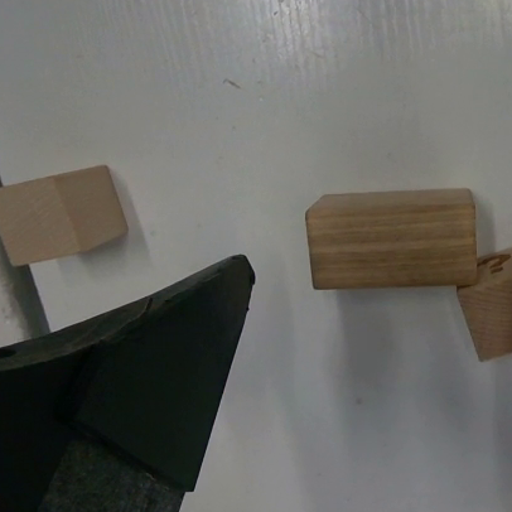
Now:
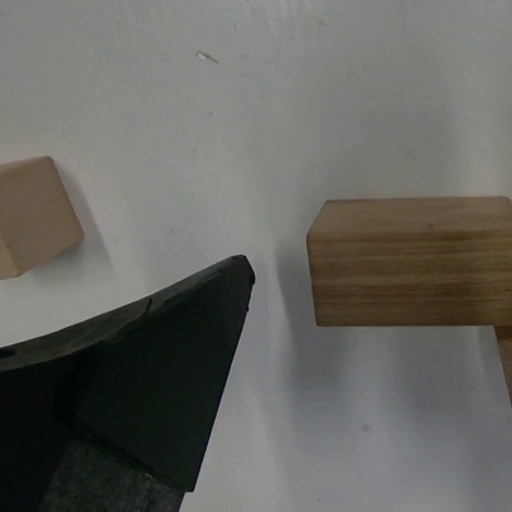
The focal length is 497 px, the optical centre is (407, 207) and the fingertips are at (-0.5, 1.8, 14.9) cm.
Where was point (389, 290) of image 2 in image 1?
[370, 256]
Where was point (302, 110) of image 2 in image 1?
[304, 122]
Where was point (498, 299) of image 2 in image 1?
[458, 262]
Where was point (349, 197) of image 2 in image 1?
[342, 192]
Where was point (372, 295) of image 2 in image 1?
[357, 261]
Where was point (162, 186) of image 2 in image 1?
[193, 187]
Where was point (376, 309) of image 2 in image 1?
[361, 272]
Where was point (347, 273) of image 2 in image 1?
[337, 242]
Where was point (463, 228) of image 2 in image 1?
[427, 203]
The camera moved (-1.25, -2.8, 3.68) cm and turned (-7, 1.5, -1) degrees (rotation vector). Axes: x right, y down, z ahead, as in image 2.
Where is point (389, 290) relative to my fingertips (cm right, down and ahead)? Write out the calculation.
Match in image 1: (370, 256)
Lens distortion: small
Corrected for the turn = (370, 256) rotated by (7, -1.5, 1) degrees = (357, 194)
Disparity in y = 194 − 290 = -96 px
Pixels from centre = 194 − 207 = -13 px
Depth = (focal length × move down − pixels from centre × move ahead) ÷ disparity = (497 × (-2.8) − (-13) × 3.68) ÷ (-96) = (-1391.6 − (-47.84)) ÷ (-96) = -1343.76 ÷ (-96) = 14.0 cm
Right of the camera = (x − centre x) × depth ÷ focal length = (389 − 407) × 14.0 ÷ 497 = -0.5 cm
Down from the camera = (y − centre y) × depth ÷ focal length = (290 − 207) × 14.0 ÷ 497 = 2.3 cm
Offset = (right, down, depth) − fingertips = (-0.5, 2.3, 14.0) − (-0.5, 1.8, 14.9) = (0.0, 0.5, -0.9) cm
Between the fingers? yes
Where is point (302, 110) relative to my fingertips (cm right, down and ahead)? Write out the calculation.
Match in image 1: (304, 122)
Lens distortion: small
Corrected for the turn = (304, 122) rotated by (7, -1.5, 1) degrees = (289, 55)
Disparity in y = 55 − 110 = -55 px
Pixels from centre = 55 − 207 = -152 px
Depth = (focal length × move down − pixels from centre × move ahead) ÷ disparity = (497 × (-2.8) − (-152) × 3.68) ÷ (-55) = (-1391.6 − (-559.36)) ÷ (-55) = -832.24 ÷ (-55) = 15.1 cm
Right of the camera = (x − centre x) × depth ÷ focal length = (302 − 407) × 15.1 ÷ 497 = -3.2 cm
Down from the camera = (y − centre y) × depth ÷ focal length = (110 − 207) × 15.1 ÷ 497 = -2.9 cm
Offset = (right, down, depth) − fingertips = (-3.2, -2.9, 15.1) − (-0.5, 1.8, 14.9) = (-2.7, -4.7, 0.2) cm
Between the fingers? no
